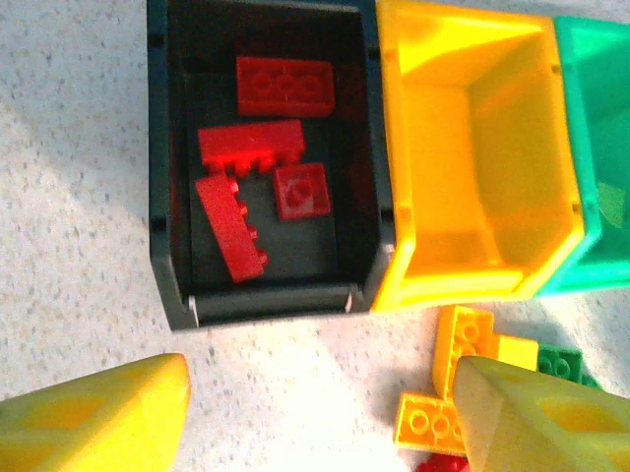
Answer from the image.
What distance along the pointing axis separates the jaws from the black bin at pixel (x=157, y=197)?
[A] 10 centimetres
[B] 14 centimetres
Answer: [A] 10 centimetres
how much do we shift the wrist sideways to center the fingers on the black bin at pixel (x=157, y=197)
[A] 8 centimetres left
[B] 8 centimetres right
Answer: [A] 8 centimetres left
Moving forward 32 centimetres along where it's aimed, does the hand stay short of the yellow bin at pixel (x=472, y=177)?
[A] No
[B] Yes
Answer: [A] No
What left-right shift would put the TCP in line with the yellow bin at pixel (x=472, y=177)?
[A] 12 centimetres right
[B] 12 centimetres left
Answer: [A] 12 centimetres right
